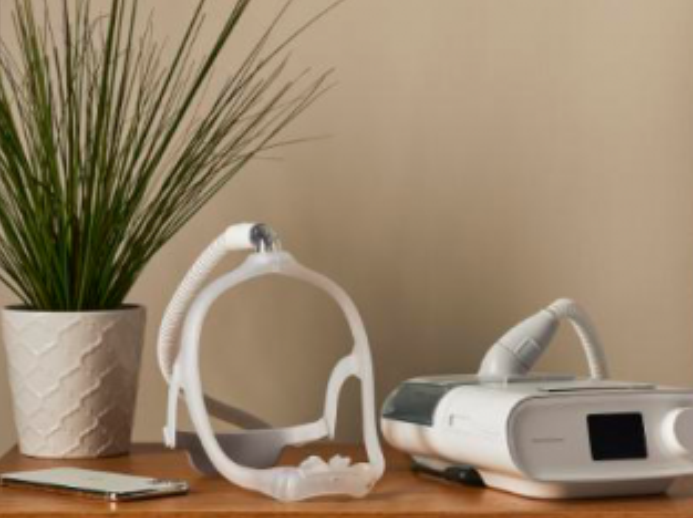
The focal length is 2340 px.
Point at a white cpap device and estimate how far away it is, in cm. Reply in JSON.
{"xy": [554, 423], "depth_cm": 179.9}
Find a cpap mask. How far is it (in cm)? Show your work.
Pixel: (260, 437)
Endpoints: (202, 253), (313, 496)
Size in the image = sqrt((313 - 202)^2 + (496 - 253)^2) = 267 px
Real size ≈ 21.3 cm
Depth = focal length * real size / size in the image = 2340 * 21.3 / 267 = 186.7 cm
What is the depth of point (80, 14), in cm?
223.8
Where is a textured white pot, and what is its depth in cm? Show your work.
Pixel: (74, 379)
Endpoints: (74, 313), (74, 457)
Size in the image = 457 - 313 = 144 px
Real size ≈ 12.3 cm
Depth = focal length * real size / size in the image = 2340 * 12.3 / 144 = 199.9 cm
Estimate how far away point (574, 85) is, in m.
2.27
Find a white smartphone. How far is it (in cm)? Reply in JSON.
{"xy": [94, 483], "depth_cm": 181.7}
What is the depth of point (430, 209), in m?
2.28
